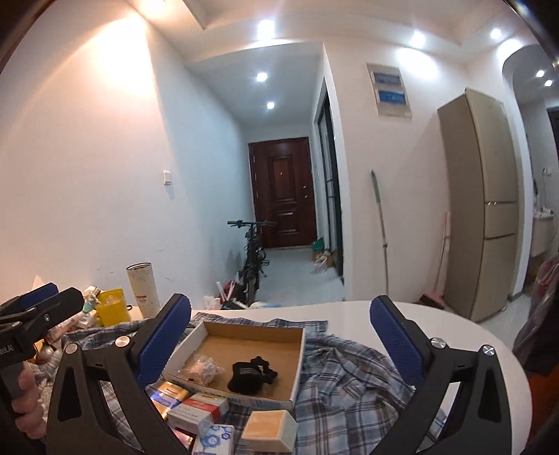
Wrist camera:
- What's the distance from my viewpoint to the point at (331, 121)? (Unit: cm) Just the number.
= 234.0
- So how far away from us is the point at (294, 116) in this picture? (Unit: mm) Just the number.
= 3410
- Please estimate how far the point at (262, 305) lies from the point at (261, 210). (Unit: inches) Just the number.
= 107.6
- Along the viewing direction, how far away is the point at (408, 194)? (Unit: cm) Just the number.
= 142.9
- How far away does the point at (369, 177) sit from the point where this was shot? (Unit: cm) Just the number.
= 144.1
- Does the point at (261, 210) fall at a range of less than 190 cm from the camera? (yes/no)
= No.
